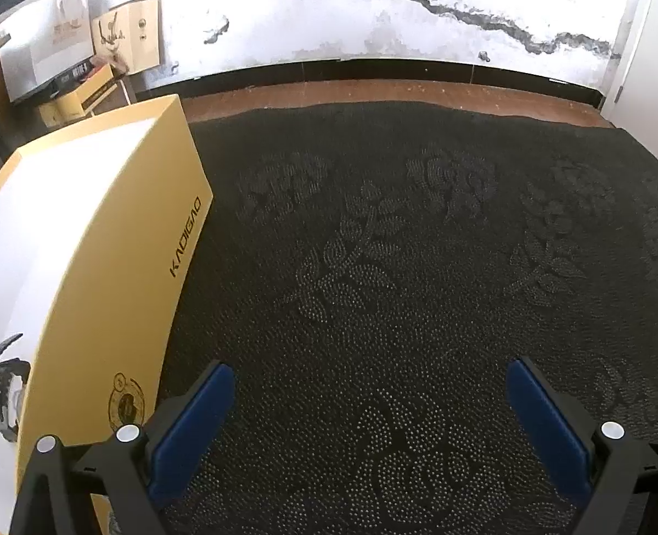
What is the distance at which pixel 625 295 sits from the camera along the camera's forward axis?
0.204 m

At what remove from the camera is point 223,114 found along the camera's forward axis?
4.241 ft

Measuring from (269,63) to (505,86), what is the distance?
1.147m

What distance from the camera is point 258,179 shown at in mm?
309

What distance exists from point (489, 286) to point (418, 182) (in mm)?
120

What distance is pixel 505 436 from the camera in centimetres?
16.3

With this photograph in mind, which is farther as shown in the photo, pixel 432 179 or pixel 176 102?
pixel 432 179

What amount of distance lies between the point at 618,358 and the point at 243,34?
1.622 meters

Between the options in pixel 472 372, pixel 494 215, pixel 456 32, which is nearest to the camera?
pixel 472 372

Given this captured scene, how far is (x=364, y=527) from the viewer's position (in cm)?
14.4

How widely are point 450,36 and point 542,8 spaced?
500mm

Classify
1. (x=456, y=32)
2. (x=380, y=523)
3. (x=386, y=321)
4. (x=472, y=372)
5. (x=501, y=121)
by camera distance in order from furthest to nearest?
(x=456, y=32), (x=501, y=121), (x=386, y=321), (x=472, y=372), (x=380, y=523)

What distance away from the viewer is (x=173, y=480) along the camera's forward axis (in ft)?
0.215

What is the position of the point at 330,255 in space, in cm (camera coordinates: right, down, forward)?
(0.1, -0.9, 25.1)

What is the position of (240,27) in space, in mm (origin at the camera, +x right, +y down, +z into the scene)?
(-422, -1045, 1171)

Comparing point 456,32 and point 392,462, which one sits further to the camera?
point 456,32

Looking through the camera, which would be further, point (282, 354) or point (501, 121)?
point (501, 121)

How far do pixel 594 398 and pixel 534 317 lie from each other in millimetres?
77

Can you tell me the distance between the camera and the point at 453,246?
0.248 m

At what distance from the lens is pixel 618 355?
0.582 feet

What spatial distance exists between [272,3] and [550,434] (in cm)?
157.4

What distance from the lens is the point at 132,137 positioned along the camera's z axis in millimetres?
225

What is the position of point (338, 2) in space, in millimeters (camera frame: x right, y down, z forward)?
(3, -1104, 1088)
